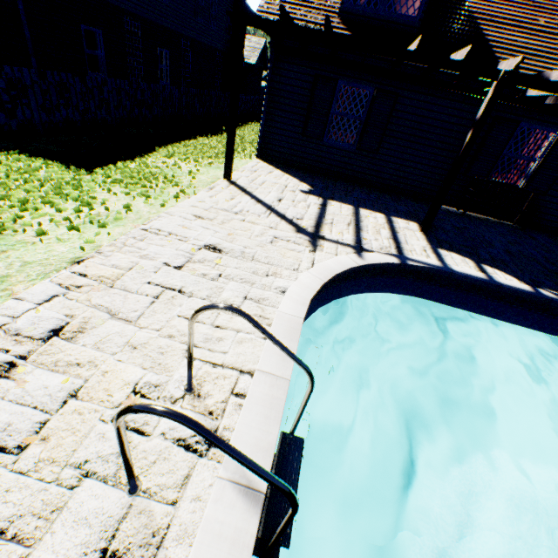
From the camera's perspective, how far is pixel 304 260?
4.25 meters

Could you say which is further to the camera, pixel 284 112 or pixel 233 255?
pixel 284 112

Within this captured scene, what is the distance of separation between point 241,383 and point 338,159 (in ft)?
27.5

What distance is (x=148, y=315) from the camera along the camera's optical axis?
2.74 m

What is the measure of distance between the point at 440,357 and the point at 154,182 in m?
7.09

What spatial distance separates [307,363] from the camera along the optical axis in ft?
18.1

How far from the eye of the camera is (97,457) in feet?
5.62

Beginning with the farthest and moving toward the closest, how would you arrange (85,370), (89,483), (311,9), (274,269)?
1. (311,9)
2. (274,269)
3. (85,370)
4. (89,483)

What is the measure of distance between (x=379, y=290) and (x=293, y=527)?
3752mm

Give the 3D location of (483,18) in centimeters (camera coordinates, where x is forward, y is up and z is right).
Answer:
(744, 694, 545)

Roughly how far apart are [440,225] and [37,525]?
827cm

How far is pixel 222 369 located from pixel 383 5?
31.2 feet

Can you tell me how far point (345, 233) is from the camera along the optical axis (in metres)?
5.46

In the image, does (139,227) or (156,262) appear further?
(139,227)

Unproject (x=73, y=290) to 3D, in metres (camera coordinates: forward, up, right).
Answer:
(2.81, -0.12, -2.07)

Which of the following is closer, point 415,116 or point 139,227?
point 139,227

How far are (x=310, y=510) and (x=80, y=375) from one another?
3515mm

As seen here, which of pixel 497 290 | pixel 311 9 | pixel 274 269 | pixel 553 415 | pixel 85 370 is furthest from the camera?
pixel 311 9

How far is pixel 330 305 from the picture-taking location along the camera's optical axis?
4.69 m

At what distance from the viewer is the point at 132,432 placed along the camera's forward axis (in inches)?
73.4

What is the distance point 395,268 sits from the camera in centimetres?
489

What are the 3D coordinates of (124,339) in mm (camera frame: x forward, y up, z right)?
(2449, -532, -1359)

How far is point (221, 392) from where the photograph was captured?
2.22m
